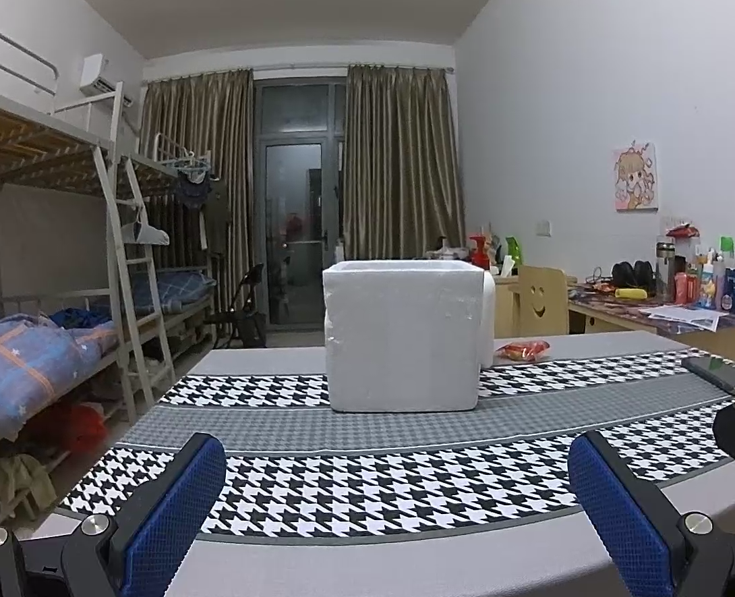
Q1. the depth at pixel column 429, row 370? Roughly is fine. Answer in a sentence.
A1. I'd say 0.4m.

Q2. Please tell me the depth of pixel column 175, row 216 as seen from the camera. Roughly is fine. Tell me briefly.
A2. About 3.8m.

Q3. Pixel column 676, row 298 and pixel column 340, row 5: distance? Roughly is fine. Tell me briefly.
A3. ~3.6m

Q4. Is pixel column 676, row 298 or is pixel column 94, row 250 the farther one from the camera? Tell me briefly.
A4. Farther: pixel column 94, row 250

Q5. Can you measure pixel column 94, row 250 to pixel column 120, row 67? Roughly is fine. Tell me briefly.
A5. Somewhere around 1.8m.

Q6. Does pixel column 340, row 5 lie farther from the camera than pixel column 135, row 434?
A6. Yes.

Q7. How far off is pixel column 120, row 67 from whoever took this picture? Roughly is fine. Answer in a sentence.
A7. Its depth is about 3.1m.

